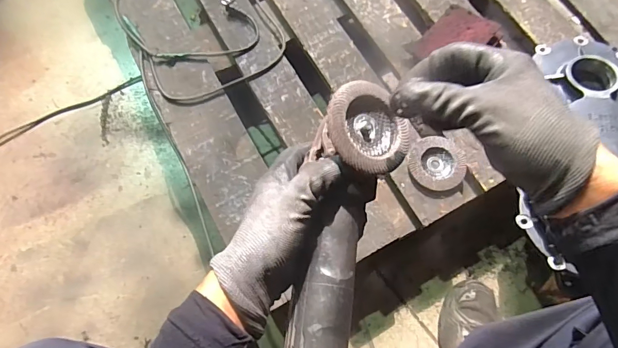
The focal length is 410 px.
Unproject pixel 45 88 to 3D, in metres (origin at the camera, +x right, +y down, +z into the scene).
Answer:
(-0.590, -0.191, 0.909)

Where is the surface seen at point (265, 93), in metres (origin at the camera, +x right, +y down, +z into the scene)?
(-0.080, -0.148, 0.744)

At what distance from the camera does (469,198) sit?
69.8cm

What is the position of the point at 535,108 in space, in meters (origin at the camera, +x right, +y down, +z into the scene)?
(0.150, -0.044, 0.269)

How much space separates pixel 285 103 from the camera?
73.7 centimetres

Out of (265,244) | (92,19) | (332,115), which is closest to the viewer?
(265,244)

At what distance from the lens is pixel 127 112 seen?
88.7 centimetres

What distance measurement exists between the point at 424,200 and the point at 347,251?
0.35m

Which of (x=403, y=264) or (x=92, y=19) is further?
(x=92, y=19)

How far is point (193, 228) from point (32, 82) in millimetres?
516

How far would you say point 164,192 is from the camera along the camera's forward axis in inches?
32.94

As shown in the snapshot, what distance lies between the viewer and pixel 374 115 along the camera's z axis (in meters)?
0.38

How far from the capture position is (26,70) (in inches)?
36.11

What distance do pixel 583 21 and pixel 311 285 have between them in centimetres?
80.2

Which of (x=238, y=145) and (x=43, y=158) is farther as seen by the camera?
(x=43, y=158)

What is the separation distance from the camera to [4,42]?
36.80 inches

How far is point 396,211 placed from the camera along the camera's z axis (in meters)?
0.69

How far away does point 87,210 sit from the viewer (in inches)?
32.39

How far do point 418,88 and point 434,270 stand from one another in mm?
548

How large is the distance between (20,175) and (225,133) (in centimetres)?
47.1

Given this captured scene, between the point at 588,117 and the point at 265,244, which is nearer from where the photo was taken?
the point at 265,244

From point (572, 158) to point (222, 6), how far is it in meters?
0.71

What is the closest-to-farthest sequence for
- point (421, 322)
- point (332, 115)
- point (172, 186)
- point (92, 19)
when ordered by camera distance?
point (332, 115), point (421, 322), point (172, 186), point (92, 19)
